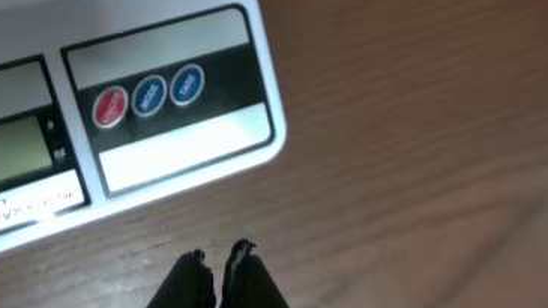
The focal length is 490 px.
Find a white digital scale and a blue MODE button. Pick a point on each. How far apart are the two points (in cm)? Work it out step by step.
White digital scale: at (11, 120), depth: about 16.4 cm
Blue MODE button: at (186, 83), depth: about 17.9 cm
Offset across the image: about 6.0 cm
Depth offset = 17.9 - 16.4 = 1.5 cm
Total distance = sqrt(offset across the image^2 + depth offset^2) = sqrt(6.0^2 + 1.5^2) = 6.2 cm
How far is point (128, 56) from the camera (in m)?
0.17
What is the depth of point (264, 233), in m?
0.21
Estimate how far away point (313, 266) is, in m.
0.21
